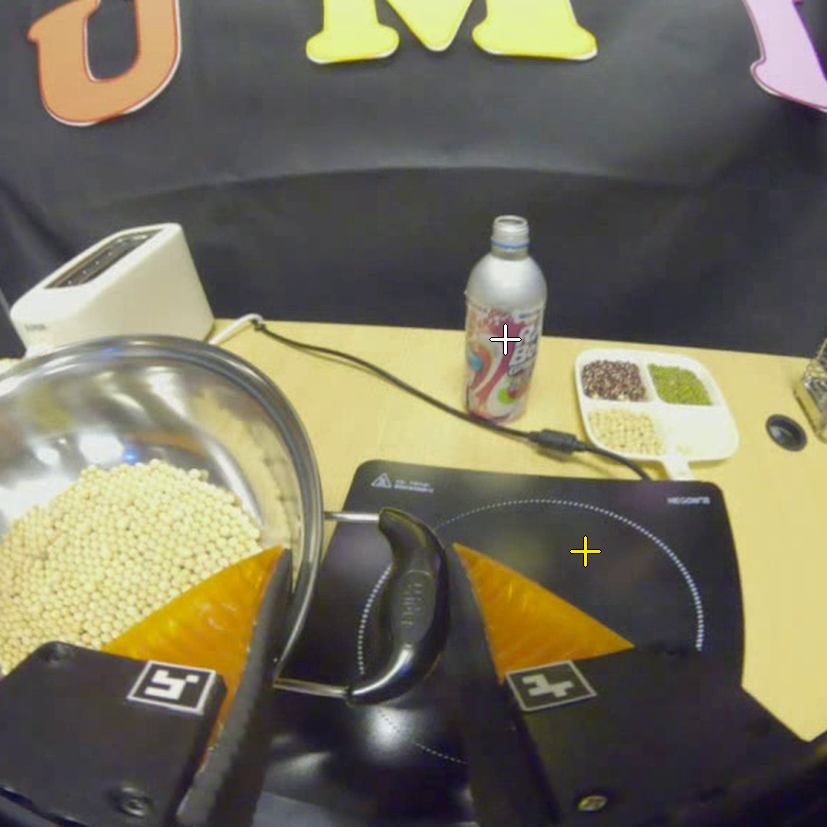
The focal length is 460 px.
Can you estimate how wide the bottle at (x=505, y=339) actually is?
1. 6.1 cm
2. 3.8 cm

1

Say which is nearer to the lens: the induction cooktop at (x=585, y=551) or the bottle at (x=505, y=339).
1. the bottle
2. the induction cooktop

2

